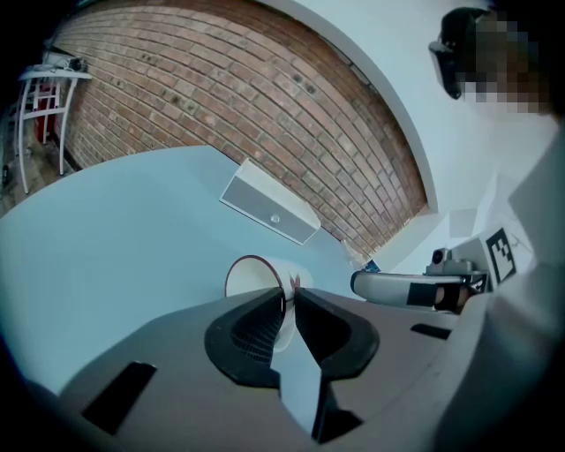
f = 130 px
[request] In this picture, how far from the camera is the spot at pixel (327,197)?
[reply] About 25.1 in.
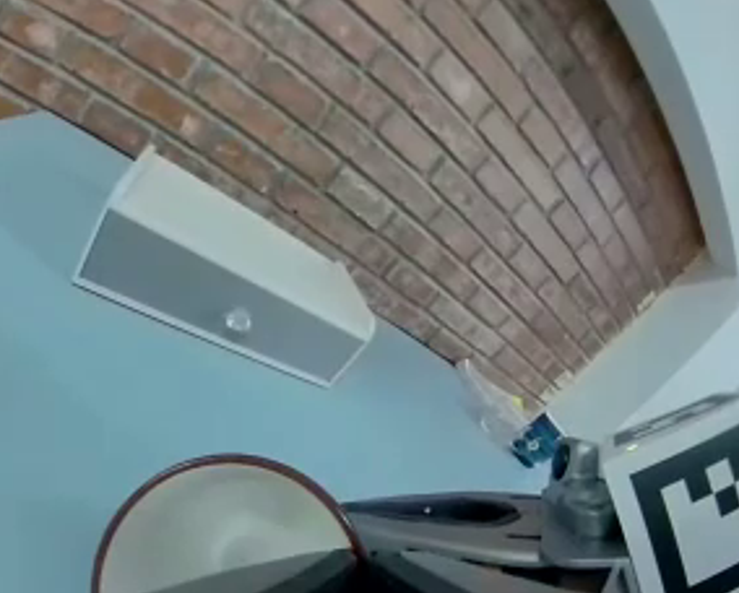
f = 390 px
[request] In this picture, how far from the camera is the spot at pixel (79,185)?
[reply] About 13.8 in.
